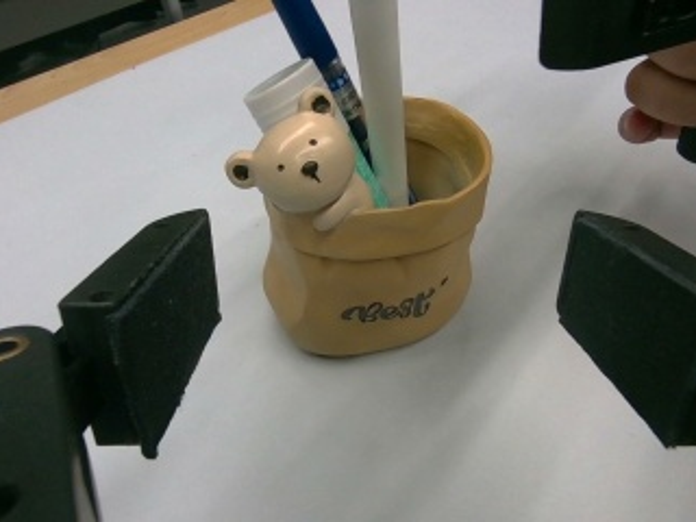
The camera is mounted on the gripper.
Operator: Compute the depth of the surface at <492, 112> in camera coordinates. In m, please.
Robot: About 0.315 metres
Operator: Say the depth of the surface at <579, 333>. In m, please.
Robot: About 0.102 metres
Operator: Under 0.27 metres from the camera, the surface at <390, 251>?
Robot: Yes
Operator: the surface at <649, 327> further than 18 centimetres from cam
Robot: No
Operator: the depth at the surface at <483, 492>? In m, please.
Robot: About 0.158 metres
